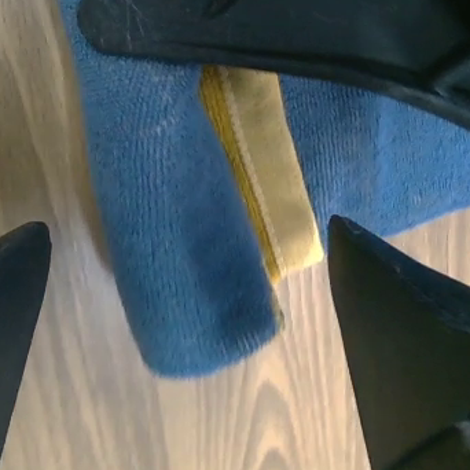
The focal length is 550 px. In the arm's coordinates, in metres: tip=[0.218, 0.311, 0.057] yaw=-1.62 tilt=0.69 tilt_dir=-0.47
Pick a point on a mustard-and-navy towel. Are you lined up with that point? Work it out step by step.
Mustard-and-navy towel: at (149, 144)
Spot straight below the gripper: (187, 232)
Offset right in the image ~ -0.010 m
Offset up in the image ~ 0.027 m
Image right, in the arm's axes = (cos(yaw), sin(yaw)) = (cos(-1.62), sin(-1.62)) = (-0.049, -0.999)
Image up, in the arm's axes = (-sin(yaw), cos(yaw)) = (0.999, -0.049)
Move = offset right * image right + offset up * image up = -0.010 * (-0.049, -0.999) + 0.027 * (0.999, -0.049) = (0.027, 0.009) m
Target = tip + move = (0.218, 0.311) + (0.027, 0.009) = (0.245, 0.320) m
Distance to move = sqrt(0.027**2 + 0.009**2) = 0.028 m
Lined up (within 0.02 m)? 0.028 >= 0.02, so no
